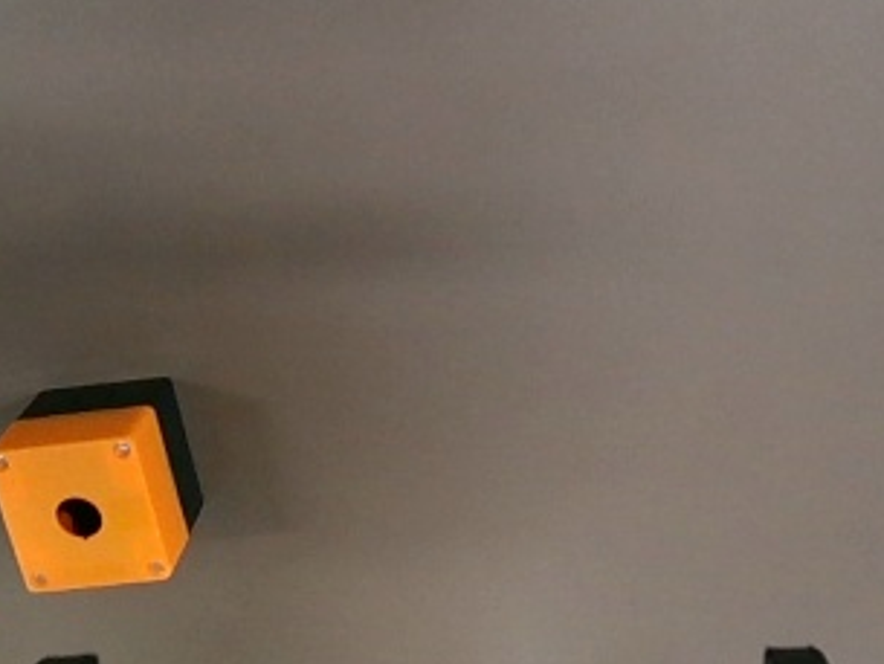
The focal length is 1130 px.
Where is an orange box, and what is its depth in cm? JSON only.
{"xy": [91, 497], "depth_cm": 52.0}
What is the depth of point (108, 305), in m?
0.555
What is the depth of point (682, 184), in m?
0.529
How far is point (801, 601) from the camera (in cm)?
61.0
